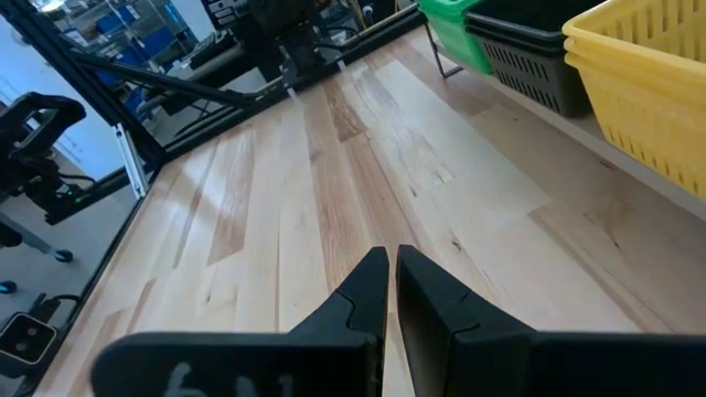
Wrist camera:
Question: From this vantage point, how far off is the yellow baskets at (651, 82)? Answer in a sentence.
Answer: It's 13.1 cm away.

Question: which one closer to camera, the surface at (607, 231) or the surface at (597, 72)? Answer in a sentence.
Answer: The nearer one is the surface at (597, 72).

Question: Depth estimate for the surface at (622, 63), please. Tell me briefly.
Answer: Roughly 13.9 cm.

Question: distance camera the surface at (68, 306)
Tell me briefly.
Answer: Roughly 44.1 cm.

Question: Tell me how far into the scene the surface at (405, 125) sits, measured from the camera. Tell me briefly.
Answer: 41.9 cm from the camera.

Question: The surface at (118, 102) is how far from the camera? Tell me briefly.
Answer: Roughly 66.9 cm from the viewpoint.

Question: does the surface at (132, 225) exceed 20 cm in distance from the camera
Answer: yes

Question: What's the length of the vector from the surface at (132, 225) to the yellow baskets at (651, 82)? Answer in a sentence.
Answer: They're about 65.1 cm apart.

